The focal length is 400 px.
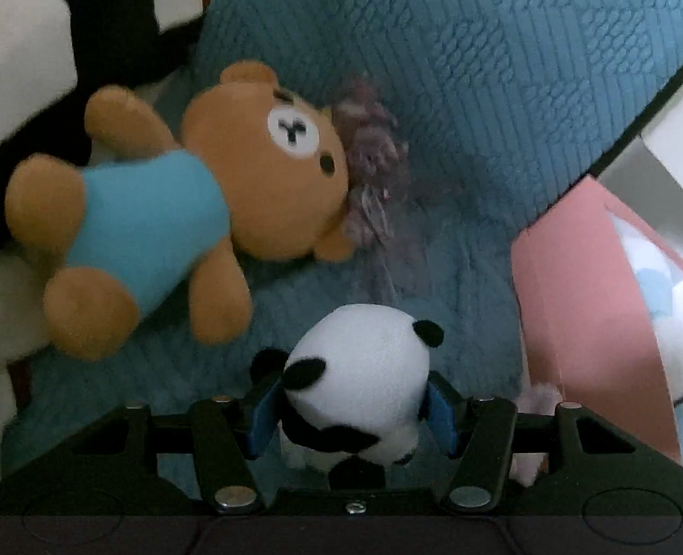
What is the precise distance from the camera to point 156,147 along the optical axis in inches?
7.42

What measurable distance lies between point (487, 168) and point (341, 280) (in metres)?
0.19

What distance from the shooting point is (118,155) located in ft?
0.60

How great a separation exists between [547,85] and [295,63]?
21.2 centimetres

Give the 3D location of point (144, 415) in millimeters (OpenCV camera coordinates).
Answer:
(-48, 33, 87)

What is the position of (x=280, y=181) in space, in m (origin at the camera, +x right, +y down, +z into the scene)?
(-0.033, -0.053, 0.219)

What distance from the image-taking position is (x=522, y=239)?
39.6cm

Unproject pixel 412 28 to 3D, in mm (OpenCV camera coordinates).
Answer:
(54, -197, 275)

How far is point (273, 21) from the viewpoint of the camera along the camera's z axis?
279 mm

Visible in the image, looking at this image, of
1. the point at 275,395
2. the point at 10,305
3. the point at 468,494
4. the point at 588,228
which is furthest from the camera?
the point at 588,228

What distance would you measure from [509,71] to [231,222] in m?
0.25

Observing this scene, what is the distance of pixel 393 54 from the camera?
0.29 meters

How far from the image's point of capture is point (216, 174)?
0.677 ft

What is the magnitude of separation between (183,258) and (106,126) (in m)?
0.08

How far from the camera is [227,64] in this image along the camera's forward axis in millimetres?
306

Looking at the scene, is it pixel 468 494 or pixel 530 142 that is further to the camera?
pixel 530 142

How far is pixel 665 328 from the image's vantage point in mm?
304

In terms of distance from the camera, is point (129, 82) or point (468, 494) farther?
point (129, 82)

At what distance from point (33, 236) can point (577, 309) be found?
1.229 feet

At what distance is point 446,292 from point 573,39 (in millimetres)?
244

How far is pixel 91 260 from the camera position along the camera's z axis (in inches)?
5.94

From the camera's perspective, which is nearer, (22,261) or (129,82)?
(22,261)

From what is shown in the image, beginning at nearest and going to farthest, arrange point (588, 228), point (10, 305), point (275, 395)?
point (275, 395) < point (10, 305) < point (588, 228)
